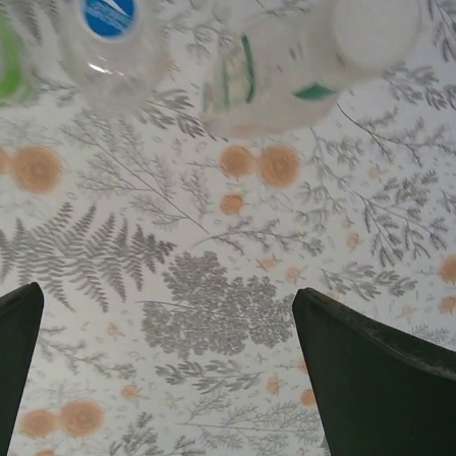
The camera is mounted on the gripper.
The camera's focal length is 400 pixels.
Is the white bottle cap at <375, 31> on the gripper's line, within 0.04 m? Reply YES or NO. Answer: NO.
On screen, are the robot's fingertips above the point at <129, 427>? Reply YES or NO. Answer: YES.
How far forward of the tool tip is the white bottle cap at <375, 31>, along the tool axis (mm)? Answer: Around 84 mm.
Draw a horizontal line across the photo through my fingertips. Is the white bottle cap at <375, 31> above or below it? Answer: Above.
